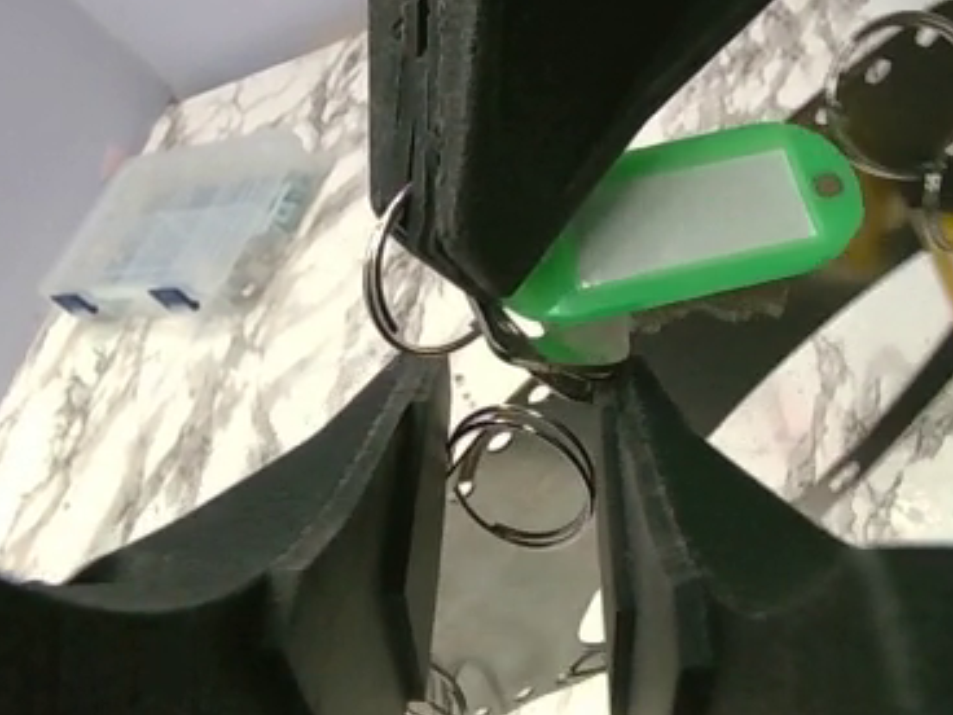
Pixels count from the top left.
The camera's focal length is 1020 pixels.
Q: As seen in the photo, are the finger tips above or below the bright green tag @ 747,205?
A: In the photo, the finger tips are below the bright green tag @ 747,205.
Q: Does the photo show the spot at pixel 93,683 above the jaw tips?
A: No.
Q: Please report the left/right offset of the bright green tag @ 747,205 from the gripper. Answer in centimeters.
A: 2.9 cm to the right, roughly.
